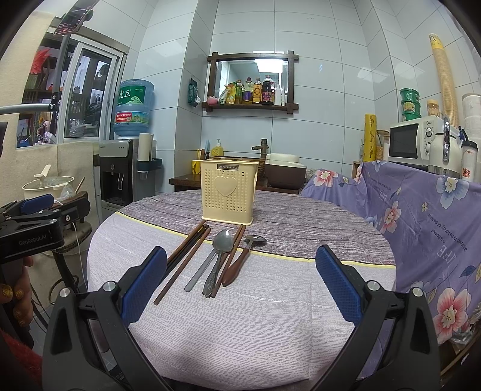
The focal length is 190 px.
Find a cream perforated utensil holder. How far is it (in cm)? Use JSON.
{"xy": [228, 182], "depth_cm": 43.8}
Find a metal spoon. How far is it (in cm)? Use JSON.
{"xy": [221, 236], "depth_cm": 33.2}
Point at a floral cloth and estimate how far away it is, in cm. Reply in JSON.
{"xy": [388, 197], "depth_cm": 71.0}
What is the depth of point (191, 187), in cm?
112.4
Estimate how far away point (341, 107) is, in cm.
119.8
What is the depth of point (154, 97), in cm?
108.3
